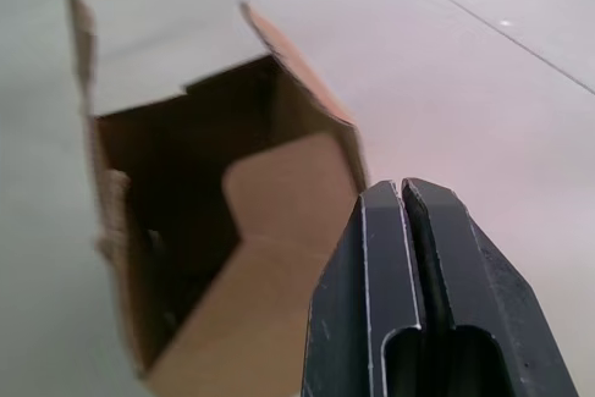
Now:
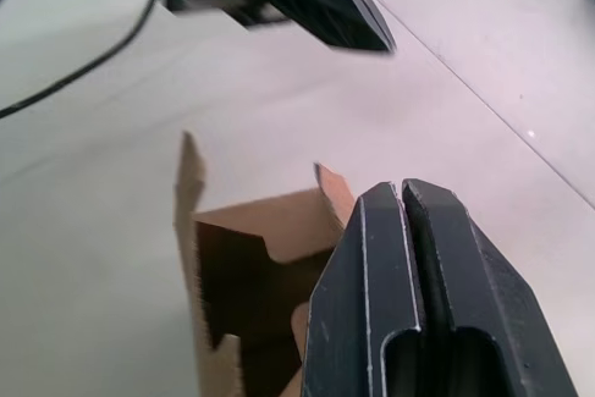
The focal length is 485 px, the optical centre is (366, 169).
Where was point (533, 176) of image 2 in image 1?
[510, 63]
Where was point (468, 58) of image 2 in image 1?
out of view
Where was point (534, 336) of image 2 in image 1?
on the gripper
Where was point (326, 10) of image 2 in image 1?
moved
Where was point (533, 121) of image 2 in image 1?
[505, 11]
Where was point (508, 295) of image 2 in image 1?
on the gripper
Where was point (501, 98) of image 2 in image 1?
out of view
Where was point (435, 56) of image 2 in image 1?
out of view
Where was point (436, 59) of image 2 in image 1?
out of view
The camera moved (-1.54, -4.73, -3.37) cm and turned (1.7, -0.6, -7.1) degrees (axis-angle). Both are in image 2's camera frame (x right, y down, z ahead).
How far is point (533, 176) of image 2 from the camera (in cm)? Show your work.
Same point in image 1: (510, 63)
Lens distortion: small
With the camera's turn undone = (510, 63) rotated by (-1.7, 0.6, 7.1) degrees = (526, 96)
Parallax in y = 96 − 176 = -80 px
Pixels from centre = 96 − 169 = -73 px
Depth = (focal length × move down − pixels from centre × move ahead) ÷ parallax = (485 × (-4.73) − (-73) × (-3.37)) ÷ (-80) = (-2294.05 − 246.01) ÷ (-80) = -2540.06 ÷ (-80) = 31.8 cm
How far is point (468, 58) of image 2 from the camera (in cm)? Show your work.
Same point in image 1: out of view, so can't triangulate
Estimated depth ≈ 40.3 cm
